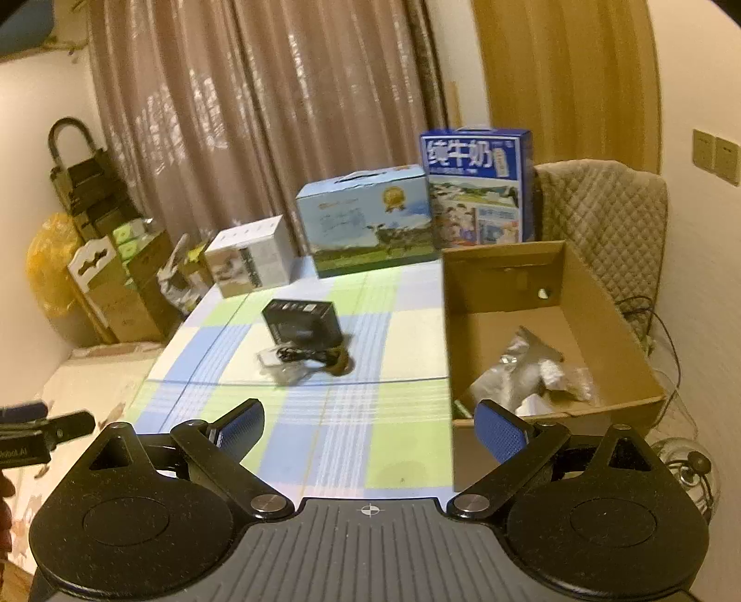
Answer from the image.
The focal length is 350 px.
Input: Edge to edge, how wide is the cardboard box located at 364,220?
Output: 0.275 m.
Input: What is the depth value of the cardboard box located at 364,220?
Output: 0.724 m.
